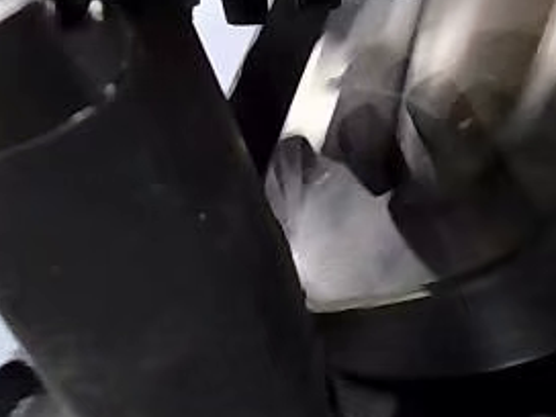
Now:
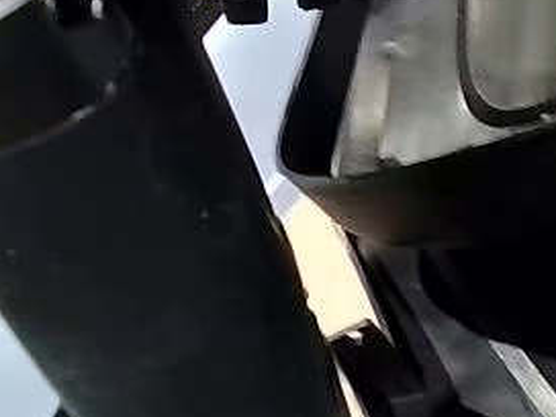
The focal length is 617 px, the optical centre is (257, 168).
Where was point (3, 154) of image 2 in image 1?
on the gripper
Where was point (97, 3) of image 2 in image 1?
on the gripper
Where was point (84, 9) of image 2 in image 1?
on the gripper
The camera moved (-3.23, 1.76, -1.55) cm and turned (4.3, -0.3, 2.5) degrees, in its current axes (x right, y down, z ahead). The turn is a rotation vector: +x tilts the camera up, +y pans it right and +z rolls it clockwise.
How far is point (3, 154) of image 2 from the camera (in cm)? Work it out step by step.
In image 1: it moves with the camera, so can't triangulate
Depth by eye ≈ 5.7 cm
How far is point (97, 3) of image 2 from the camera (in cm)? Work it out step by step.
In image 1: it moves with the camera, so can't triangulate
Depth by eye ≈ 5.5 cm
